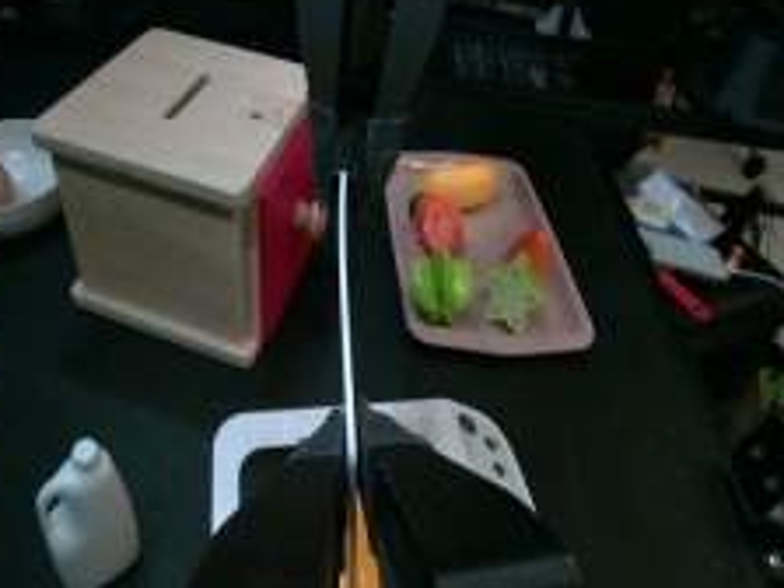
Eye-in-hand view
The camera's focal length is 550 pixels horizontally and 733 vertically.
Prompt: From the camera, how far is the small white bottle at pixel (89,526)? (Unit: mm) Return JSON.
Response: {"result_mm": 274}

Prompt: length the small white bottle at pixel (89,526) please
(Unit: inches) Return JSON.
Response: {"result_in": 2.4}

